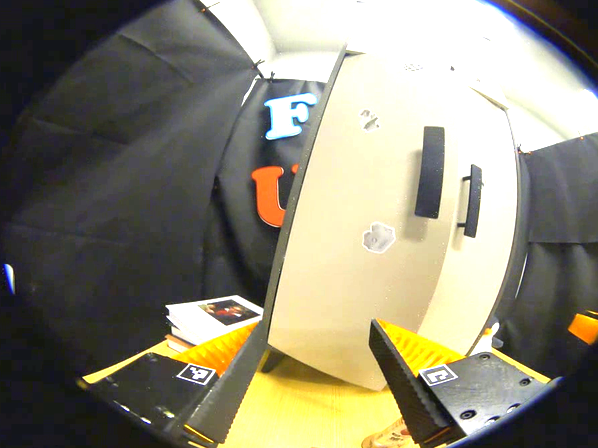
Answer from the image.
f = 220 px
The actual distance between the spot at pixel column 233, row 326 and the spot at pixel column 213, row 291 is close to 22.8 inches.
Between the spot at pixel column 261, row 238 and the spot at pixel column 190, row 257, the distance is 13.3 inches.
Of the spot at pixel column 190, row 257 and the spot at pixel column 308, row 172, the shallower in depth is the spot at pixel column 308, row 172.
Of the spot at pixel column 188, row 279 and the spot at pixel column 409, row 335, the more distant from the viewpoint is the spot at pixel column 188, row 279.
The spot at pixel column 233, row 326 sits 19.2 inches from the camera.
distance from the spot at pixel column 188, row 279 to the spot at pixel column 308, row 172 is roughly 30.7 inches
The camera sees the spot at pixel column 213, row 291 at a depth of 39.2 inches.
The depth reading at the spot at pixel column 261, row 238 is 38.1 inches.
